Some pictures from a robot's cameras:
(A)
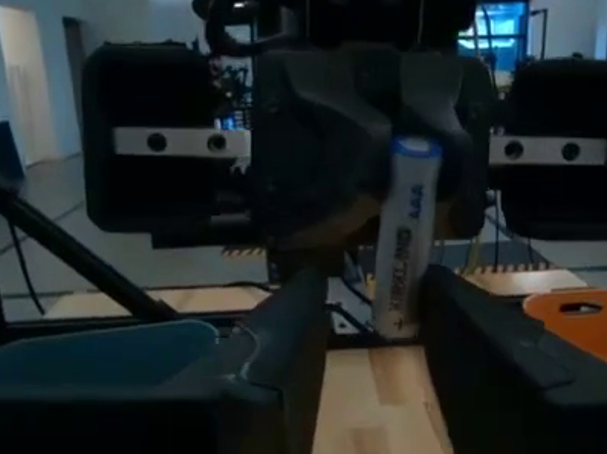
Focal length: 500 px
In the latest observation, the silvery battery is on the right.
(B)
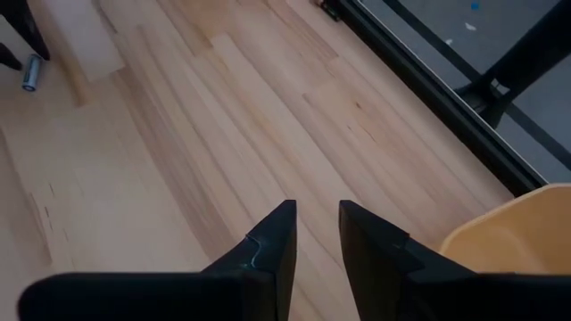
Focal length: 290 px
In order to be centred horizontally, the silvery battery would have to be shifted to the right.
